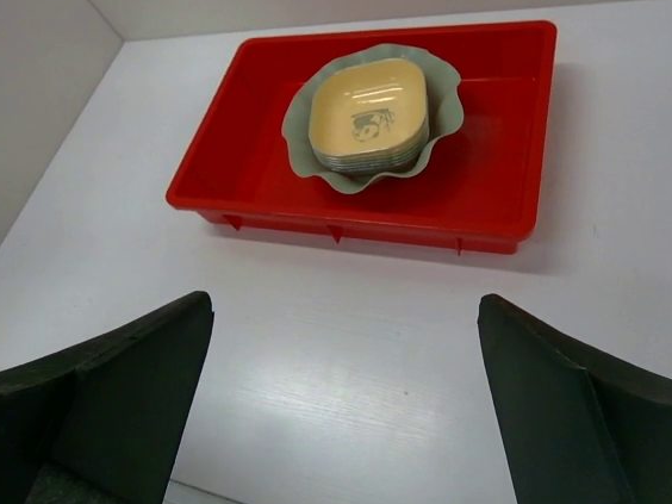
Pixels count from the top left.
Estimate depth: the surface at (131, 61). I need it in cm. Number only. 90.7
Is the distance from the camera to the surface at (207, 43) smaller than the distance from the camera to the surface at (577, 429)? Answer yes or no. no
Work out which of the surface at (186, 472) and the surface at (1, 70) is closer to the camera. surface at (186, 472)
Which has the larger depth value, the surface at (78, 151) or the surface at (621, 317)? surface at (78, 151)
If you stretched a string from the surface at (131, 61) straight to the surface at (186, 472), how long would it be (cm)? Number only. 75.9
